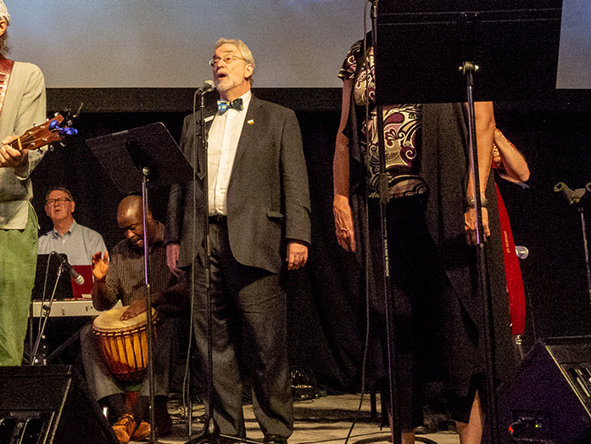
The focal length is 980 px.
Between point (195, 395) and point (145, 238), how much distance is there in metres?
2.43

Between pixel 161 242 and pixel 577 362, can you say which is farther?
pixel 161 242

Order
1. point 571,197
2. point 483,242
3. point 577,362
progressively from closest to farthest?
point 483,242
point 577,362
point 571,197

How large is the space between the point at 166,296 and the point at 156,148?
1034 mm

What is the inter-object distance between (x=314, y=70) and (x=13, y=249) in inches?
121

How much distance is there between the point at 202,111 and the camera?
13.9 ft

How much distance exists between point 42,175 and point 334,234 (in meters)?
2.01

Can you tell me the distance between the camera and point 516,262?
429cm

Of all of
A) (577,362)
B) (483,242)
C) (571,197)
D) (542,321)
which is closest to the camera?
(483,242)

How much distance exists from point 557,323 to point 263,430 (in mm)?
3323

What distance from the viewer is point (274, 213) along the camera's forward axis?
454 cm

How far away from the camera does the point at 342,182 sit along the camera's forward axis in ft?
10.5

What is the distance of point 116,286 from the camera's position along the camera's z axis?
5.09m

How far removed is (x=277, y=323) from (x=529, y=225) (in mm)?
3183

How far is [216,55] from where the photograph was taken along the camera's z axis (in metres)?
4.71

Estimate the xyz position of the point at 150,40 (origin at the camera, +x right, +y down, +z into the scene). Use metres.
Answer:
(-0.88, -1.10, 5.85)

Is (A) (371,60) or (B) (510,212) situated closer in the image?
(A) (371,60)

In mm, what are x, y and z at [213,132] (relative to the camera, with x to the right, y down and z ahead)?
(-398, -427, 4676)

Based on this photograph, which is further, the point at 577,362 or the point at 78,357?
the point at 78,357

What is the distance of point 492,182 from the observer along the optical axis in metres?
3.08

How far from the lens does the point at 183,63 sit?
19.3 feet

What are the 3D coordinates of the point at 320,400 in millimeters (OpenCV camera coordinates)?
(153, 1138, 6327)

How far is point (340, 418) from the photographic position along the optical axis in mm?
5539
